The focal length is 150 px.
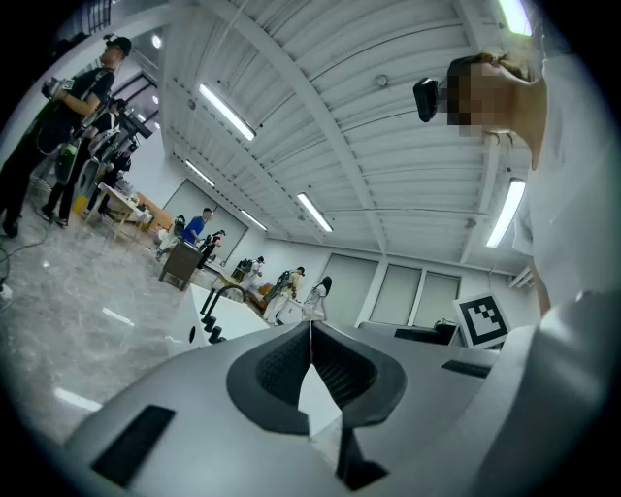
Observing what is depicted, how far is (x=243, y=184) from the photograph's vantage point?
399.2cm

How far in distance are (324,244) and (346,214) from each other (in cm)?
166.0

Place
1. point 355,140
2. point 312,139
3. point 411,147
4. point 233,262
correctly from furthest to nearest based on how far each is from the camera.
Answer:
point 233,262, point 312,139, point 355,140, point 411,147

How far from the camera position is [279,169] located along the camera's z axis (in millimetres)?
2750

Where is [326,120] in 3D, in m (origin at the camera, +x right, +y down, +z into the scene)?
(0.209, -1.552, 1.407)

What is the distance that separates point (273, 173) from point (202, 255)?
2.21 metres

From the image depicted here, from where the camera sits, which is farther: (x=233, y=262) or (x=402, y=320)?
(x=233, y=262)

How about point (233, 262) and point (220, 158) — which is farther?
point (233, 262)

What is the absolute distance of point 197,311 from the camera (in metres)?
0.78

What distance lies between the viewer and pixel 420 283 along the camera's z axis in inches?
102.35

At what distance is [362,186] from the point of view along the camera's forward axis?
83.18 inches

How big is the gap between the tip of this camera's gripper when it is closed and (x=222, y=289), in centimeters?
89.3

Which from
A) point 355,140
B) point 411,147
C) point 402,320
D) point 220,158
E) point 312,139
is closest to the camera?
point 411,147

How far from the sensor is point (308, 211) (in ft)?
12.24

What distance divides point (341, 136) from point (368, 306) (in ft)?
10.66

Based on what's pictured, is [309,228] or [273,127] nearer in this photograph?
[273,127]

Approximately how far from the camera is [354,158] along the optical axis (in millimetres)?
1847

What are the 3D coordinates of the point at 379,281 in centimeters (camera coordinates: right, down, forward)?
(166.4, 74.5, 320.4)

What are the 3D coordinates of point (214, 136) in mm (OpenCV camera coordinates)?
(-2096, -2546, 2433)

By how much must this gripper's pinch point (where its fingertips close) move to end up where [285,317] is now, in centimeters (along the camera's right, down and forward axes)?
(-60.3, 167.8, 341.4)

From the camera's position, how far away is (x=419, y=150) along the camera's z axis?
4.182 feet

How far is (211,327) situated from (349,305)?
329.5 centimetres

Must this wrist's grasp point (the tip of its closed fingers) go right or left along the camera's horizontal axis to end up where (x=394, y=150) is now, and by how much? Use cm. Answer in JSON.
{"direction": "right", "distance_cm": 104.8}

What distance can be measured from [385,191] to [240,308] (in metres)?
2.63

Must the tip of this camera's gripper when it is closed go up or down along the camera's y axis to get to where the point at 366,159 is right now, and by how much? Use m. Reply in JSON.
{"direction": "up", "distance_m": 1.320}

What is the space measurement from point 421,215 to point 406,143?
4.179 ft

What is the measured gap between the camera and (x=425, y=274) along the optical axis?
8.640ft
